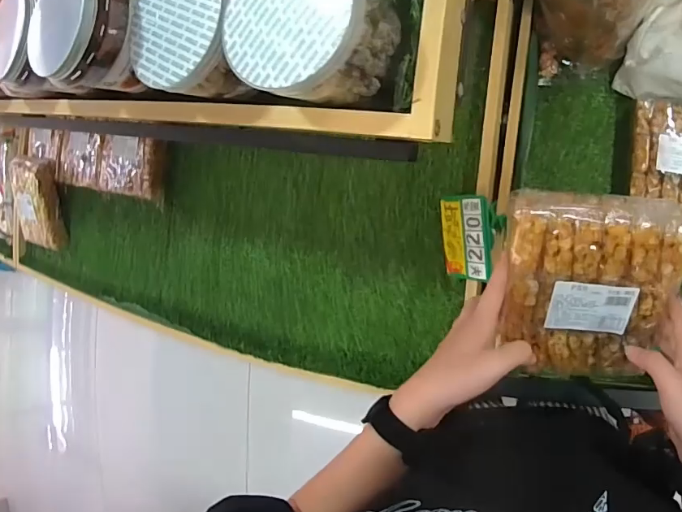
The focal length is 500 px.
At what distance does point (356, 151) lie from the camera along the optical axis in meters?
0.384

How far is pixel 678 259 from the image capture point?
1.171 feet

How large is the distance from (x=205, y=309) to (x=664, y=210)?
0.790m

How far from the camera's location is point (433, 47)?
0.301 m

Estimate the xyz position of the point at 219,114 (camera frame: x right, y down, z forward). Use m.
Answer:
(-0.100, -0.106, 0.378)

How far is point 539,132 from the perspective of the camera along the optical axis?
0.754 meters

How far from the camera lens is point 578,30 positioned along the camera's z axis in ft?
2.016

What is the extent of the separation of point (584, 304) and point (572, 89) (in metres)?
0.483

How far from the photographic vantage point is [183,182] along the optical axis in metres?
0.943

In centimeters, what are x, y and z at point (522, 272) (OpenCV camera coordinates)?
(15.8, 1.7, 41.7)

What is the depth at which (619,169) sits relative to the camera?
27.55 inches

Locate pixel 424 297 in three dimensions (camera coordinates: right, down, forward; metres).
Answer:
(0.126, 0.063, 0.756)

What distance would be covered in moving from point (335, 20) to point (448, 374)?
10.36 inches

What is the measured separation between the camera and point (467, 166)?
27.83 inches

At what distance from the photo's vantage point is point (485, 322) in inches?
15.38
